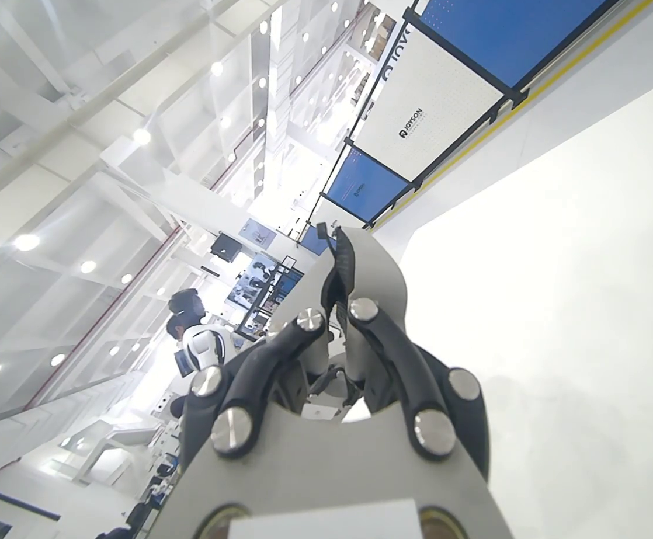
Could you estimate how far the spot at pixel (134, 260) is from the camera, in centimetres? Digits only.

576.9

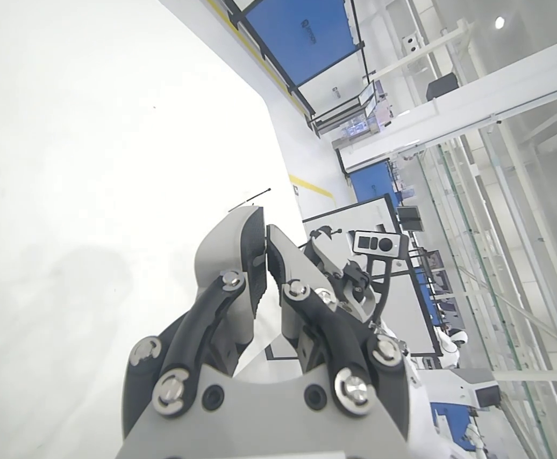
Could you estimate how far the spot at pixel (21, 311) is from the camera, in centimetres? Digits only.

15.0

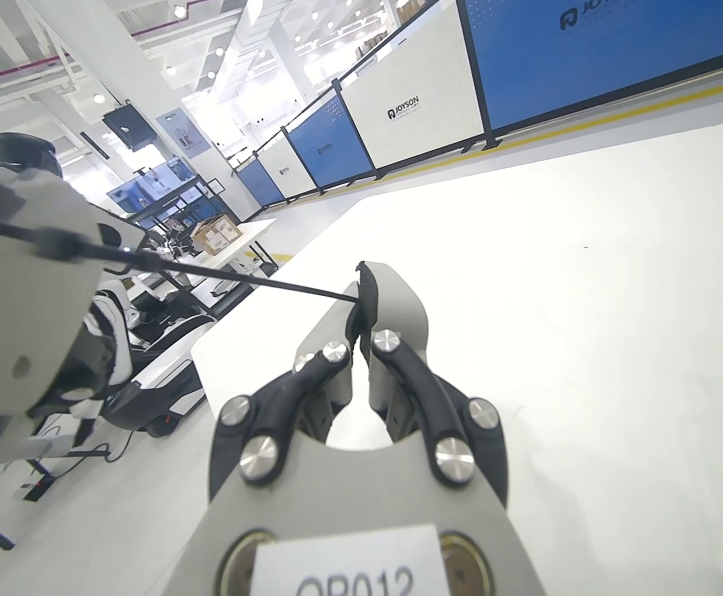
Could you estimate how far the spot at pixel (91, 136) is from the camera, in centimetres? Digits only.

372.7

